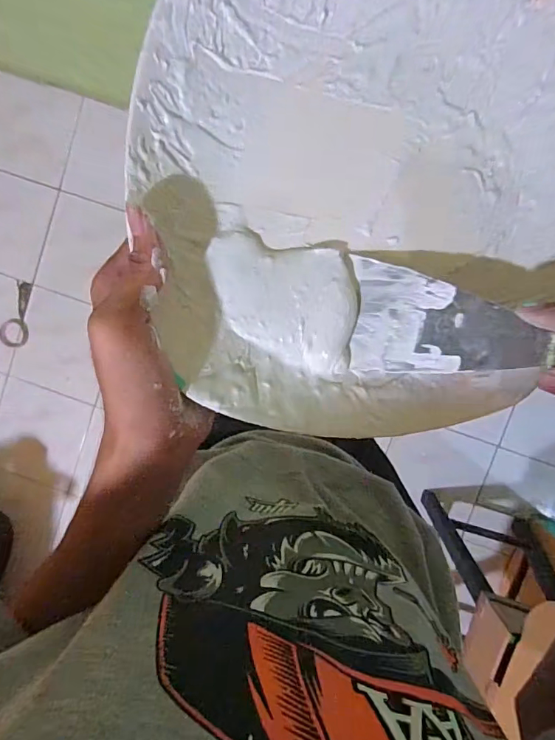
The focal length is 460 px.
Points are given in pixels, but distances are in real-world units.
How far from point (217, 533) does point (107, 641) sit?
126mm

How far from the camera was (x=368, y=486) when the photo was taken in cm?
44.6

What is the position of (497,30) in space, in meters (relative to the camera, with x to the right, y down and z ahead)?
(0.110, -0.170, 0.242)

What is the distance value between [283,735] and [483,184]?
28.5cm

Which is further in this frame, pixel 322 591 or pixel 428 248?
pixel 322 591

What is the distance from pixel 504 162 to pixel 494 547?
139.6 cm

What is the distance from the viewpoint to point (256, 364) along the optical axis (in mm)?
252

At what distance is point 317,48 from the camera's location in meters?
0.241

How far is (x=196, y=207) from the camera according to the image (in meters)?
0.242

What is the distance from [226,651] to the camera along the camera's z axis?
21.2 centimetres

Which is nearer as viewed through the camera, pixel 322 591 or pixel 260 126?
pixel 260 126

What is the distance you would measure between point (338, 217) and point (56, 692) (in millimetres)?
254

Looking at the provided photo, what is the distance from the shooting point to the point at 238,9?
8.90 inches

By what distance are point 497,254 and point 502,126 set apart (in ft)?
0.216

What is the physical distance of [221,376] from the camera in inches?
9.51

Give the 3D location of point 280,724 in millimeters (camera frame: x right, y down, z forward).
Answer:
(2, 148, 184)

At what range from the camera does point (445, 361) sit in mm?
240

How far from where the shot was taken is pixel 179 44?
22.2 centimetres

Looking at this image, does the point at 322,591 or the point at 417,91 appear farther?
the point at 322,591

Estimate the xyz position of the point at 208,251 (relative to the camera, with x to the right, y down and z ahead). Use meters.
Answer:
(-0.036, -0.061, 0.244)

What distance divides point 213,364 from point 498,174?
18.6cm
